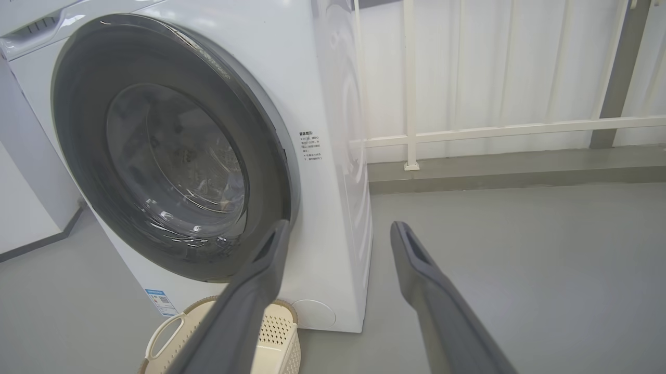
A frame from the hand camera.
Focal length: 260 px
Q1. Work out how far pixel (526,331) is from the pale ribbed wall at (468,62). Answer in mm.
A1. about 899mm

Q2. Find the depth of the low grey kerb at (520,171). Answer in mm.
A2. about 1045mm

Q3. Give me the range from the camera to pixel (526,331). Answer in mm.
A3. about 531mm

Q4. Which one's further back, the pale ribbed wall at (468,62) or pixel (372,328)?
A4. the pale ribbed wall at (468,62)

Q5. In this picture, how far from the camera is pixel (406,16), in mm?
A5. about 871mm

